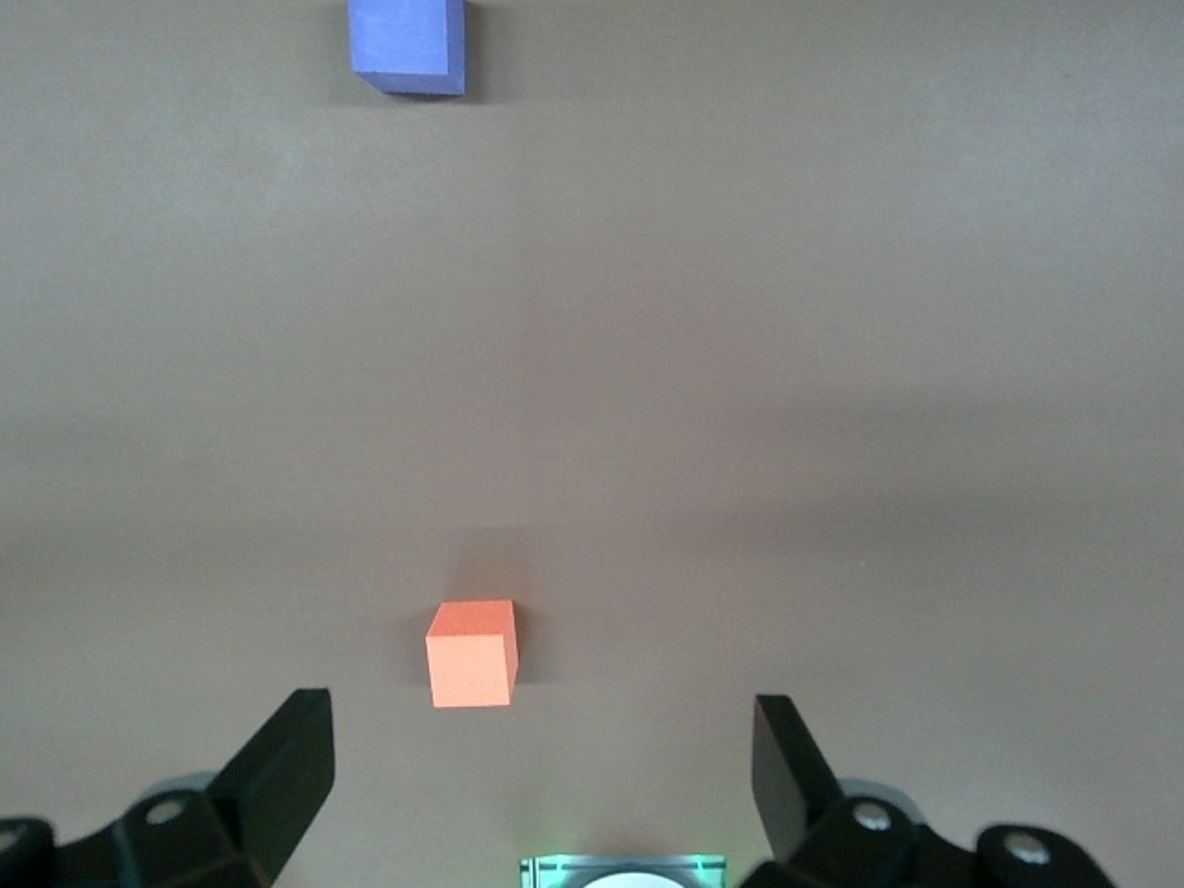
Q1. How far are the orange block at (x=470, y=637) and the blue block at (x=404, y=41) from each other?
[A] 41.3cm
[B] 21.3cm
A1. A

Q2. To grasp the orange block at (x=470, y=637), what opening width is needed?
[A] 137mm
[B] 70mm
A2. B

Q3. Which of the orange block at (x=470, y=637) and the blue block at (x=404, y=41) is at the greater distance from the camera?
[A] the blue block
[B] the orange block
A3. B

